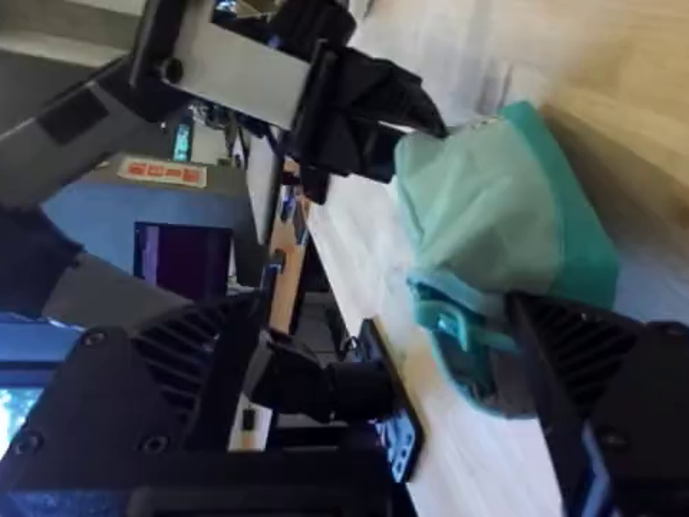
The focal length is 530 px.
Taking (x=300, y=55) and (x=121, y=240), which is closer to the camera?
(x=300, y=55)

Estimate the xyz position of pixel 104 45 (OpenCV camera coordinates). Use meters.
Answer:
(-2.851, -2.544, 6.427)

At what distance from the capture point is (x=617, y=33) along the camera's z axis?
295mm

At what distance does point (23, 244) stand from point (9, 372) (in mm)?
3218

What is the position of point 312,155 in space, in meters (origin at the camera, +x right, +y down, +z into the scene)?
(-0.025, -0.081, 0.416)

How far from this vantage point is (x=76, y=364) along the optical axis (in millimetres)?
139

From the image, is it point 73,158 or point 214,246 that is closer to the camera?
point 73,158

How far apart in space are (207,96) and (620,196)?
1.004ft

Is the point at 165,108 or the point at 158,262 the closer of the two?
the point at 165,108

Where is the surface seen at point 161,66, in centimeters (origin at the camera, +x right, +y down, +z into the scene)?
(-13.5, -14.2, 39.7)

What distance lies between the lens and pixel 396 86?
37.6 centimetres

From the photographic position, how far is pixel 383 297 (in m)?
0.63

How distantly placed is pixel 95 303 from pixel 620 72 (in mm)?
441

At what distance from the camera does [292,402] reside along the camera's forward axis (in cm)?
53.0

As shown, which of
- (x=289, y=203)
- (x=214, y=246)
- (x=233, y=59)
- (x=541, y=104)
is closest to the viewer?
(x=541, y=104)

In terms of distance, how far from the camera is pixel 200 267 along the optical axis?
211.3cm

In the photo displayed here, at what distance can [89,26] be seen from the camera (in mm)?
6333

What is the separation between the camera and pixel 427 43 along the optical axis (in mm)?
564

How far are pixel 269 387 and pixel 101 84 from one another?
306 mm

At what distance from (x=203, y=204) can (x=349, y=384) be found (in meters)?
2.79

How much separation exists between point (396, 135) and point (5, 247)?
1.051 ft

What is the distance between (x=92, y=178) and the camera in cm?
309.8

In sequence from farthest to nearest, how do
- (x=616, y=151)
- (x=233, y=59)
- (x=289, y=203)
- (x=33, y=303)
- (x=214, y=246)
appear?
(x=214, y=246) > (x=289, y=203) > (x=33, y=303) > (x=233, y=59) > (x=616, y=151)
